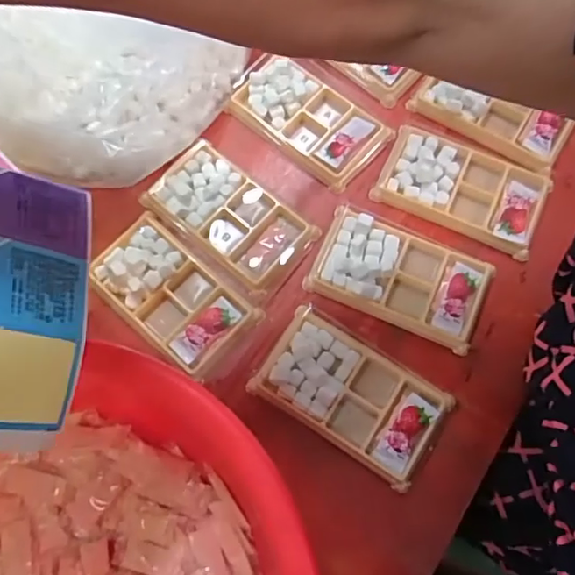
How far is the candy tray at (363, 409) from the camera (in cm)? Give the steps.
Edges: (273, 347), (431, 448)
Real span: about 14.0 cm
Apparent span = sqrt((431 - 273)^2 + (448 - 347)^2) = 188 px
Focal length: about 550 px
Distance = focal length * real span / apparent span = 550 * 14.0 / 188 = 41.0 cm
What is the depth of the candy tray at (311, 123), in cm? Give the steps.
Edges: (248, 75), (372, 161)
Real span: about 13.4 cm
Apparent span = sqrt((372 - 248)^2 + (161 - 75)^2) = 151 px
Distance = focal length * real span / apparent span = 550 * 13.4 / 151 = 48.8 cm
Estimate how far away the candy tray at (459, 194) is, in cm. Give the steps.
Edges: (388, 158), (538, 221)
Real span: about 14.0 cm
Apparent span = sqrt((538 - 388)^2 + (221 - 158)^2) = 163 px
Distance = focal length * real span / apparent span = 550 * 14.0 / 163 = 47.2 cm
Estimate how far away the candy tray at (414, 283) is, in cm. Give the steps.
Edges: (322, 243), (480, 311)
Real span: about 13.8 cm
Apparent span = sqrt((480 - 322)^2 + (311 - 243)^2) = 172 px
Distance = focal length * real span / apparent span = 550 * 13.8 / 172 = 44.1 cm
